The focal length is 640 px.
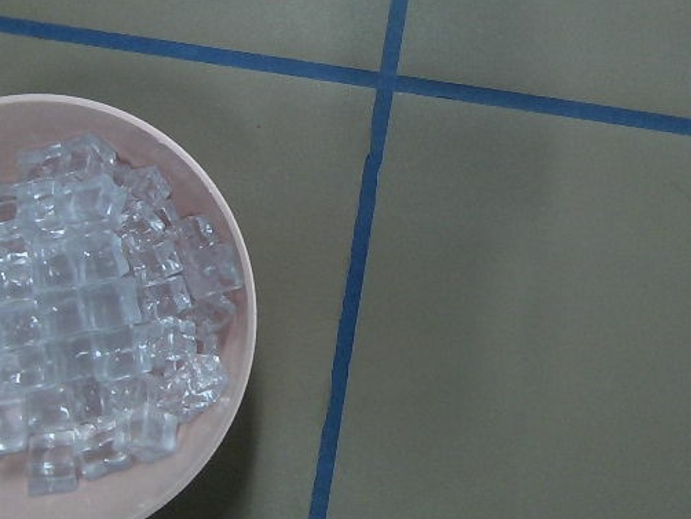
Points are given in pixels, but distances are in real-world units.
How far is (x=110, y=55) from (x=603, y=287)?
1.067 ft

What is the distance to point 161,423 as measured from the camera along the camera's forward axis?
12.70 inches

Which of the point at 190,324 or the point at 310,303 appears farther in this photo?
the point at 310,303

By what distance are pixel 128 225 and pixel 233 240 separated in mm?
67

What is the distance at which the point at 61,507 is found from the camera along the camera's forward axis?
308 millimetres

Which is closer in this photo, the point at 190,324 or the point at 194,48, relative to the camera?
the point at 190,324

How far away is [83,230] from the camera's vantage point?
1.046 ft

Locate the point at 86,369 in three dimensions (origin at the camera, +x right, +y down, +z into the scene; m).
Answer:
(-0.131, 0.055, 0.320)

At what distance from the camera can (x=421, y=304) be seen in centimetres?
37.6

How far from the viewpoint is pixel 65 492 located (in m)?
0.318

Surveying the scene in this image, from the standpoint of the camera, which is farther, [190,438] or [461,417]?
[461,417]

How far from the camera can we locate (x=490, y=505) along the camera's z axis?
0.373 m

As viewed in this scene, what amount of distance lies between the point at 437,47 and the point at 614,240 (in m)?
0.156

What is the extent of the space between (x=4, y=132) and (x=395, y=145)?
8.25 inches

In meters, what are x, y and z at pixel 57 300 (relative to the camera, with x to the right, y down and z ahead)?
(-0.145, 0.021, 0.319)

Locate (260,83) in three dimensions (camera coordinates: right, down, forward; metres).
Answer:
(-0.051, -0.106, 0.379)

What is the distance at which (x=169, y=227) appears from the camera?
13.13 inches

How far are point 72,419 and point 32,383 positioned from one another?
2.7cm

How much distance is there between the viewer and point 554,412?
375mm

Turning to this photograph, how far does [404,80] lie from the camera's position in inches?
14.95

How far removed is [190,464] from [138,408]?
5.3cm
